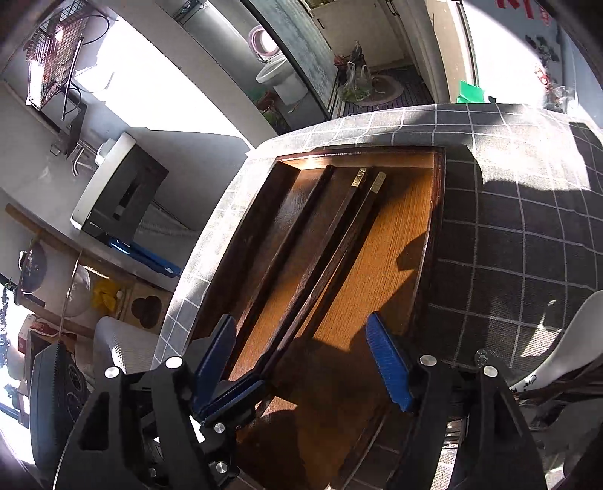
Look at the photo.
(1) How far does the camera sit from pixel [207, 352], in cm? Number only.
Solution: 8.2
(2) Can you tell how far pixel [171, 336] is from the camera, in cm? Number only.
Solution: 25.0
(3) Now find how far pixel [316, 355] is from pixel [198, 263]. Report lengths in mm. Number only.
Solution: 206
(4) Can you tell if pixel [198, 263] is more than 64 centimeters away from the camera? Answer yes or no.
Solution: no
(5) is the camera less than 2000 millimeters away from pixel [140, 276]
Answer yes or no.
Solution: yes
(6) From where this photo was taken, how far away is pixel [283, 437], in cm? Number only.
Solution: 12.4
